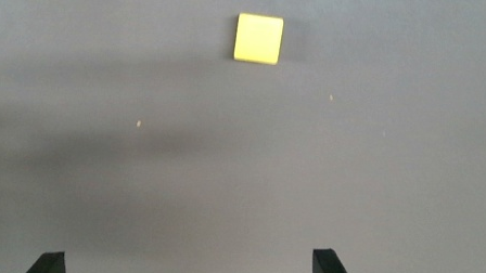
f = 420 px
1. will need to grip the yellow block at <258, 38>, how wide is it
I'd estimate 5 cm.
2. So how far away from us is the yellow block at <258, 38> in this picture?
Somewhere near 47 cm.
